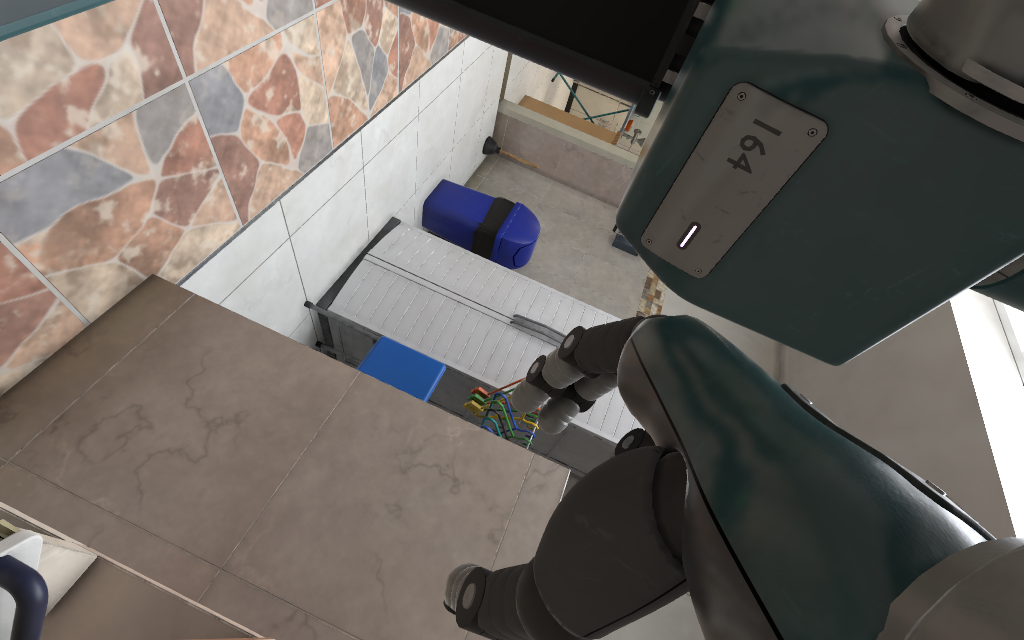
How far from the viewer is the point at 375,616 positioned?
0.829 meters

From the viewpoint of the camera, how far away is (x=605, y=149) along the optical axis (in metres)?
3.232

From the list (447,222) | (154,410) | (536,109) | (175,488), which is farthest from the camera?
(536,109)

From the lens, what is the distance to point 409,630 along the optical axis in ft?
2.714

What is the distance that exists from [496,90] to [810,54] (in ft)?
10.466

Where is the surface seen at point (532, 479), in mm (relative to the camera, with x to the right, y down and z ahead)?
(46, 356, 1025)

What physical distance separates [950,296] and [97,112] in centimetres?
124.5

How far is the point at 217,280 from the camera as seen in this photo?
134.1 cm

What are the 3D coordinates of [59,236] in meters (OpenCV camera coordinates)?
(-0.869, -0.160, 0.880)

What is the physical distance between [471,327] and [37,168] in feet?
4.630

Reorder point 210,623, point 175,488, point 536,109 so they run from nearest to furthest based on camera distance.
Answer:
point 210,623
point 175,488
point 536,109

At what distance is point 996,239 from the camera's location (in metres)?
0.261

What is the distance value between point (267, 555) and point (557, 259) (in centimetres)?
252.5

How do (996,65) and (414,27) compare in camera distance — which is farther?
(414,27)

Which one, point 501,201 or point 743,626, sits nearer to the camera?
point 743,626

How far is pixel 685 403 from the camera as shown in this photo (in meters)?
0.099

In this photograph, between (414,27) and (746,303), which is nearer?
(746,303)

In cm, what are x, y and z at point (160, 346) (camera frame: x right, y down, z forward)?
(-78.3, 5.9, 102.1)

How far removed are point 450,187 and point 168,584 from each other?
7.763 feet

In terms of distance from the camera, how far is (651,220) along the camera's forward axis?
0.348 metres

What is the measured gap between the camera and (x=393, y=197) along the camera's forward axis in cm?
225.8

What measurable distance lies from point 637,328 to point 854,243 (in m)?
0.244

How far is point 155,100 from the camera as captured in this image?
94.3cm
